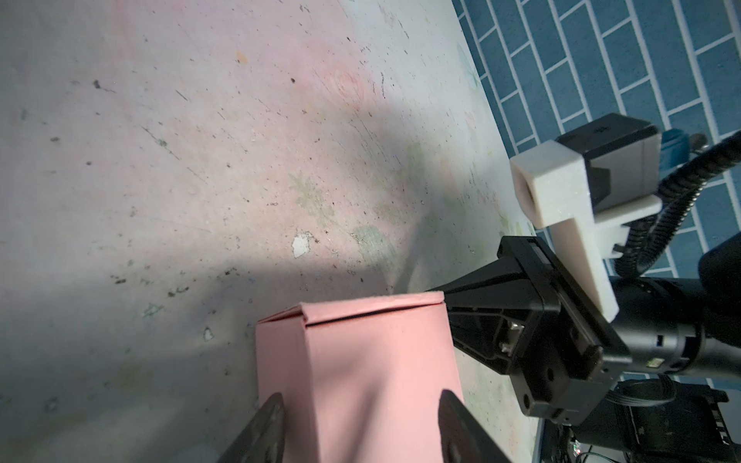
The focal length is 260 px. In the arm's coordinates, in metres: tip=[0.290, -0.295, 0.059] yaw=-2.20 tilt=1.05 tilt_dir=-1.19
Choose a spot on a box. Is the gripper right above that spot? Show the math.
Box: at (359, 360)
Where the gripper would land: (350, 402)
Offset right in the image ≈ 0.004 m
Offset up in the image ≈ 0.014 m
Image right, in the arm's axes = (cos(yaw), sin(yaw)) = (cos(-2.20), sin(-2.20)) = (-0.589, -0.808)
Image up, in the arm's axes = (-sin(yaw), cos(yaw)) = (0.808, -0.589)
Move = offset right × image right + offset up × image up = 0.004 × (-0.589, -0.808) + 0.014 × (0.808, -0.589) = (0.009, -0.011) m
Goal = tip + move = (0.290, -0.295) + (0.009, -0.011) = (0.299, -0.306) m
Length of the move = √(0.009² + (-0.011)²) = 0.014 m
Lined up (within 0.02 m)? 0.014 < 0.02, so yes
